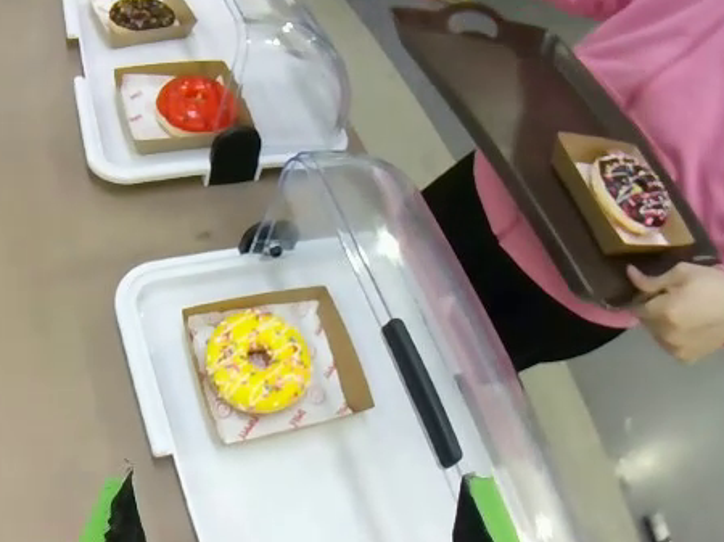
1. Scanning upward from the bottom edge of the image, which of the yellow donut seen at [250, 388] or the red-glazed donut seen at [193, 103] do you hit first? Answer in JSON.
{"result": "the yellow donut"}
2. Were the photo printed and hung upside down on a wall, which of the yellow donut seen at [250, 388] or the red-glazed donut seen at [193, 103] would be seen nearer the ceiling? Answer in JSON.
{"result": "the yellow donut"}
